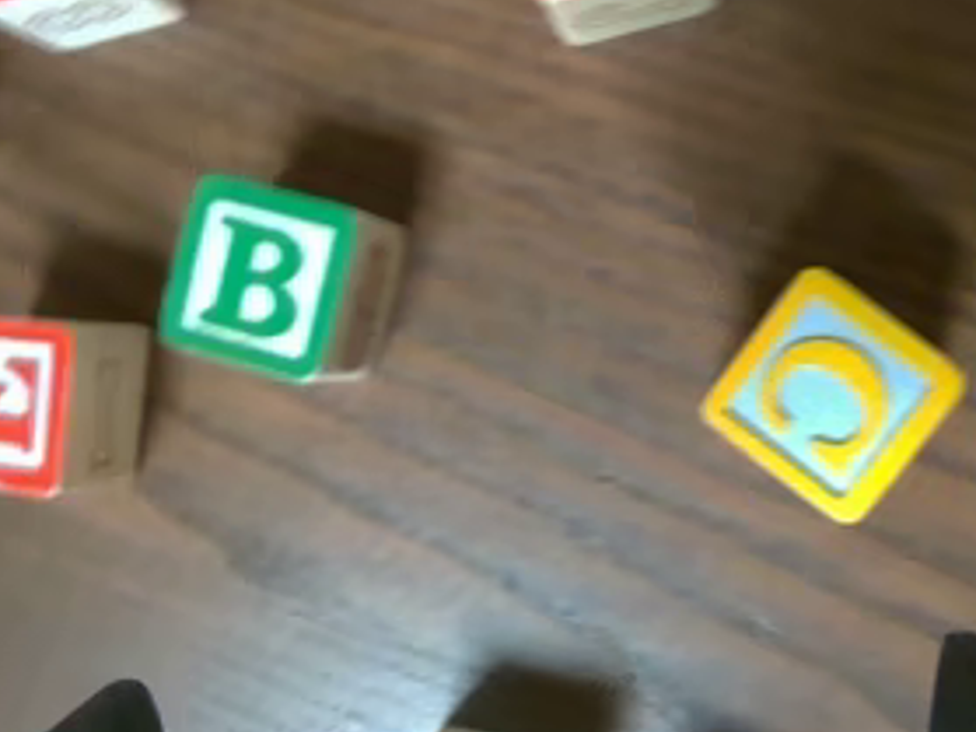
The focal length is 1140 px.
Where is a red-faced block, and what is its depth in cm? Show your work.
Position in the image: (29, 383)
Opposite edges: (27, 496), (37, 321)
Size in pixels = √((37 − 27)² + (496 − 321)²) = 175 px
True size ≈ 3.1 cm
Distance = focal length × true size ÷ size in pixels = 1140 × 3.1 ÷ 175 = 20.2 cm
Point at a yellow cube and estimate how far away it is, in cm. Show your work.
Position in the image: (830, 401)
Opposite edges: (752, 335), (911, 454)
Size in pixels = √((911 − 752)² + (454 − 335)²) = 199 px
True size ≈ 3.0 cm
Distance = focal length × true size ÷ size in pixels = 1140 × 3.0 ÷ 199 = 17.2 cm
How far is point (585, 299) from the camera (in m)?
0.211
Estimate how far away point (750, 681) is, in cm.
20.5
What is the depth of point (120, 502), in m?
0.229
